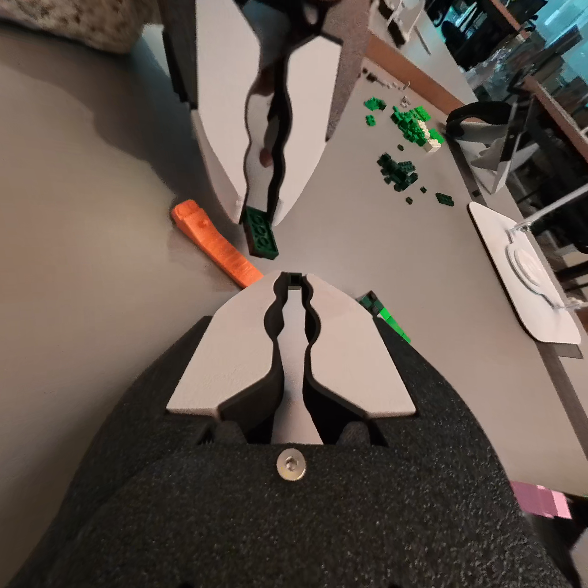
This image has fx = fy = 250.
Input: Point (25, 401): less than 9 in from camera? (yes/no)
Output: yes
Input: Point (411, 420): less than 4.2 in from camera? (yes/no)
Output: yes
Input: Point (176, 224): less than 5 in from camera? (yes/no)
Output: no
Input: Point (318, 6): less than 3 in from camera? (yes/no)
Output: no
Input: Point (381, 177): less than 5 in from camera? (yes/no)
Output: no
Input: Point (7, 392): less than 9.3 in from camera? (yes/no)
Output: yes
